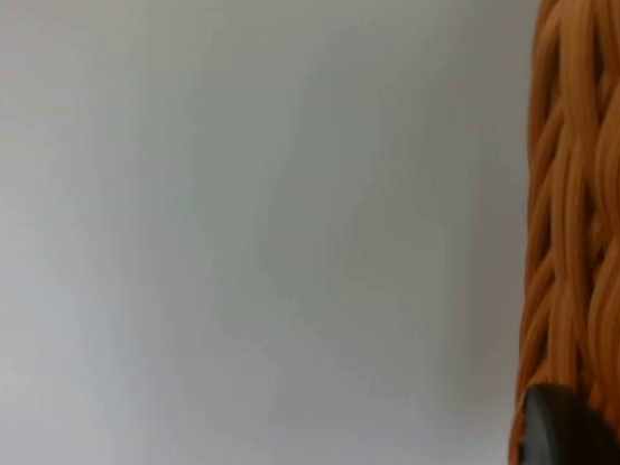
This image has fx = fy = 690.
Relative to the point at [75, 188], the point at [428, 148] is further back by 48 millimetres.
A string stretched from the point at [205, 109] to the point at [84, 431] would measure 125 millimetres.
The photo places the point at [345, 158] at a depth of 271 millimetres.
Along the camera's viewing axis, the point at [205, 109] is 250 millimetres out.
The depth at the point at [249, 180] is 260 millimetres.
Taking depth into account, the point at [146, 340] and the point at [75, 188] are 61 millimetres apart.
